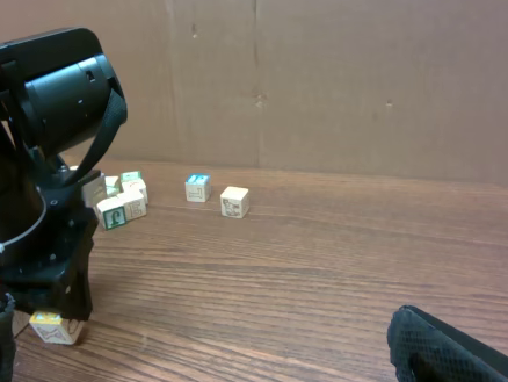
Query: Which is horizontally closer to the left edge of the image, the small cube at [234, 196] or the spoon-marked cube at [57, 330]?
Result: the spoon-marked cube
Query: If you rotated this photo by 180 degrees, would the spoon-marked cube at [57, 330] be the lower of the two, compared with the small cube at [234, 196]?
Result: no
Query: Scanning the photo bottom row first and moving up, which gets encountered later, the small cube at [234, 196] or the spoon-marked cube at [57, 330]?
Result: the small cube
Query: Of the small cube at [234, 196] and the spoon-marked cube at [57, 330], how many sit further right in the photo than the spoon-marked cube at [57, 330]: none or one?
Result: one
